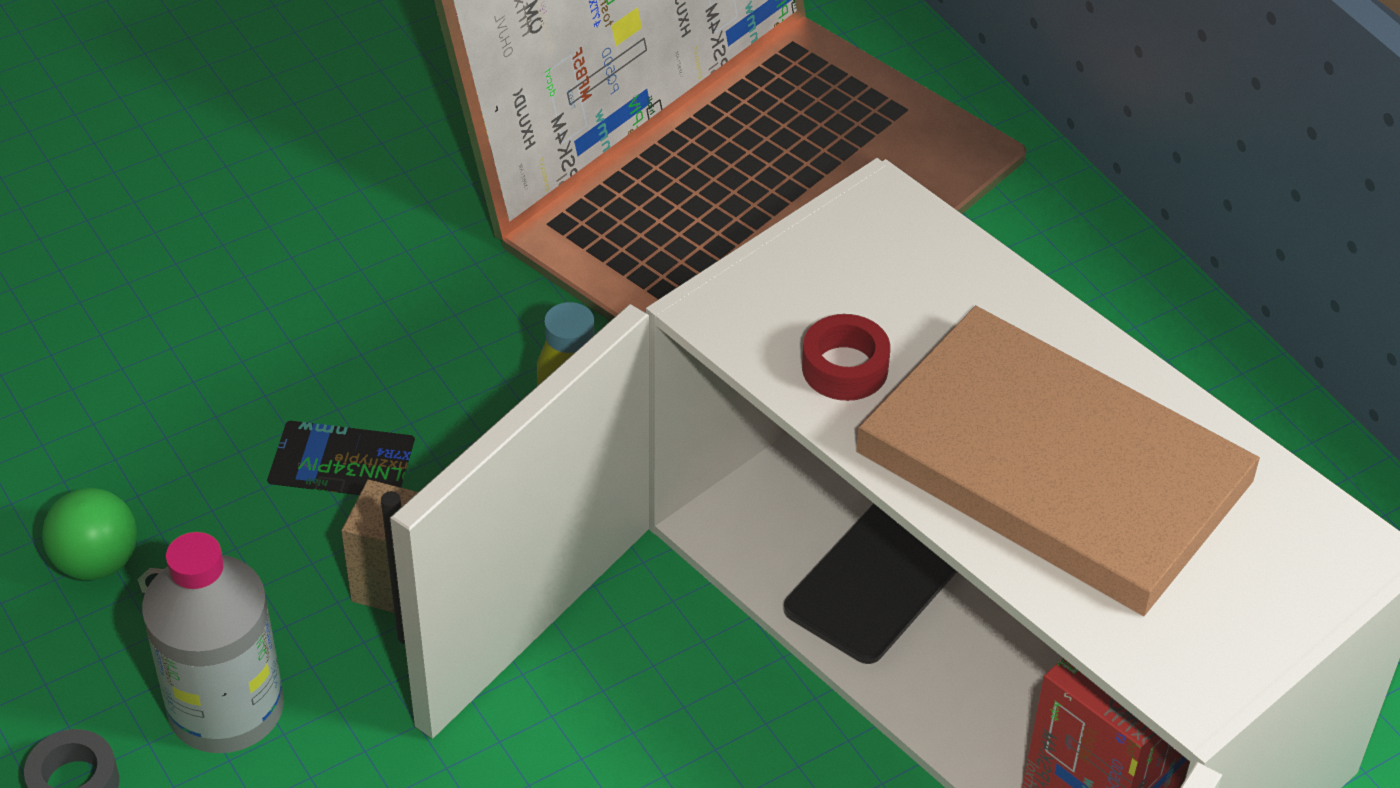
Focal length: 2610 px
Input: Depth estimate for the phone near column 868, row 587, please. Answer in meters. Just the number.
Output: 1.60
Input: What's the camera's distance to the box near column 1058, row 458? Answer in meters. Just the number.
Output: 1.40
Input: Distance of the laptop near column 683, row 132 from the lens? Answer in meters. Just the number.
Output: 1.87
Input: From where this photo was taken, how far away is the ball near column 89, row 534? Answer in meters. Just the number.
Output: 1.58
Input: i need the depth for point column 569, row 287
Answer in meters. Just the number.
Output: 1.78
Input: Please give distance of point column 1077, row 376 from the phone near column 868, row 587. Answer in meters. Just the number.
Output: 0.23
Input: distance from the laptop near column 683, row 132 to the box near column 1058, row 458? Answer in meters. Just the number.
Output: 0.56
